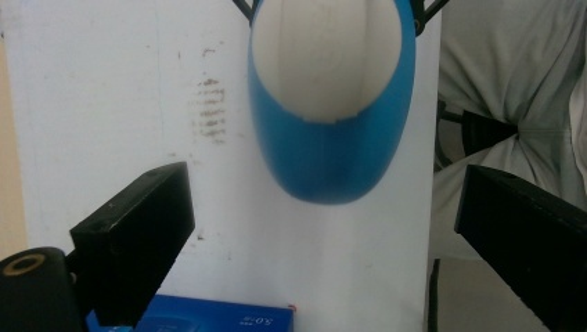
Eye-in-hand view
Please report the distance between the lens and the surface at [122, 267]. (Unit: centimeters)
6.7 centimeters

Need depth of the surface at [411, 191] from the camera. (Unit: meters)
0.312 meters

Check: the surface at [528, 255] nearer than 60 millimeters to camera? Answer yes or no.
no

